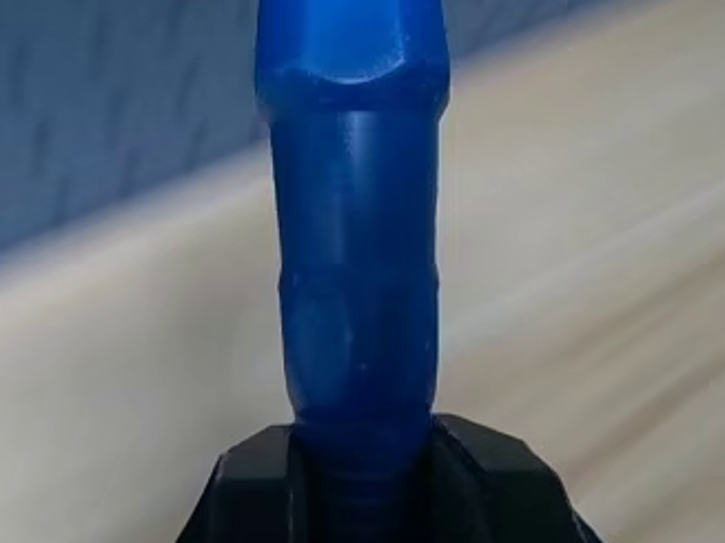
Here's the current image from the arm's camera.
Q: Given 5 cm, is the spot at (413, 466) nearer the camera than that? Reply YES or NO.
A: NO
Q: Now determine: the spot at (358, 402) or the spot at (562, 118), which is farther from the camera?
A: the spot at (562, 118)
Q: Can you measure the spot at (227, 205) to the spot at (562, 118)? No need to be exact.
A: approx. 12 cm
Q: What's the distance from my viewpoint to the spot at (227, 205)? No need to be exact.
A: approx. 29 cm
